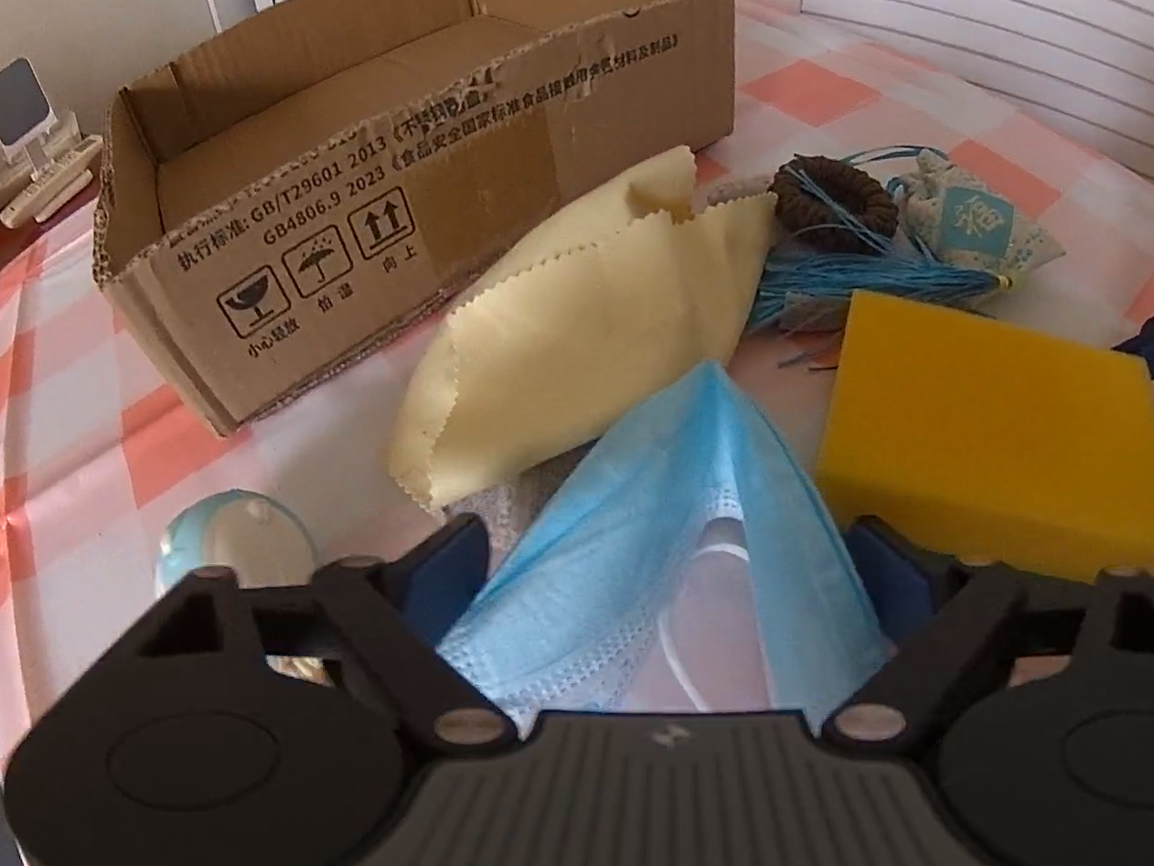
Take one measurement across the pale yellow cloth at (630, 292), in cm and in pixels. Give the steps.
True span ≈ 13.9 cm
Opposite edges: (393, 431), (772, 210)
Apparent span = sqrt((772 - 393)^2 + (431 - 210)^2) = 439 px
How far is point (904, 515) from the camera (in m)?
0.152
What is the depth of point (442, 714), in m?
0.060
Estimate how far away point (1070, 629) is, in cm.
7.8
